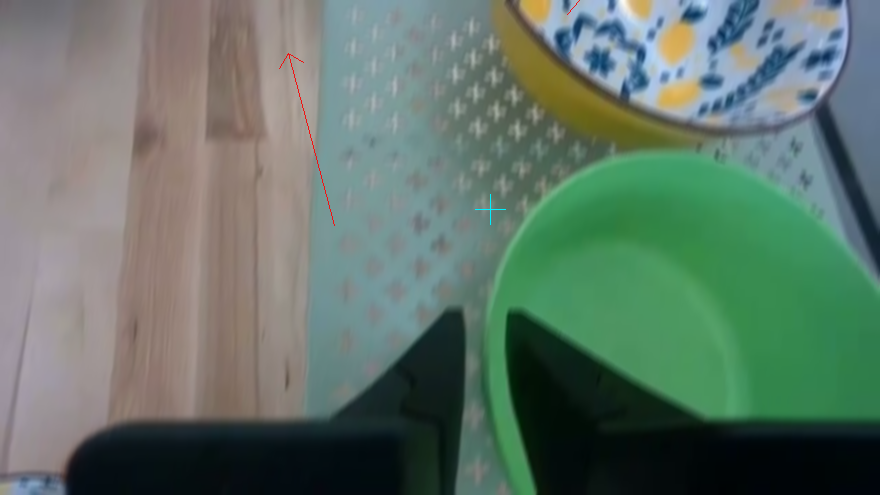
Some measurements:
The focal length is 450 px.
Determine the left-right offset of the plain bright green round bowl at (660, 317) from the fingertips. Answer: 6.0 cm right
